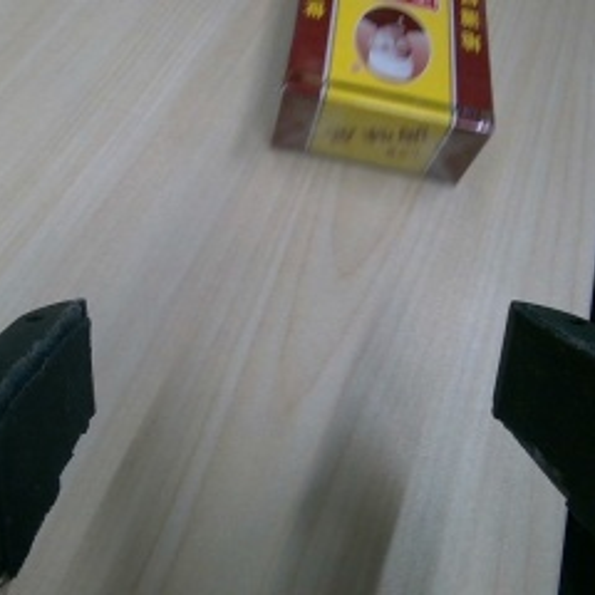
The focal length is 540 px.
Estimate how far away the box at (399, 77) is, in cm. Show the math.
True size ≈ 5.7 cm
Endpoints: (290, 57), (490, 94)
Size in the image = √((490 - 290)² + (94 - 57)²) = 203 px
Distance = focal length · true size / size in the image = 540 · 5.7 / 203 = 15.2 cm
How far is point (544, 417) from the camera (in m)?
0.082
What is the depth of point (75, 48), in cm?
17.5
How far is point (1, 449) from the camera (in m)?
0.066
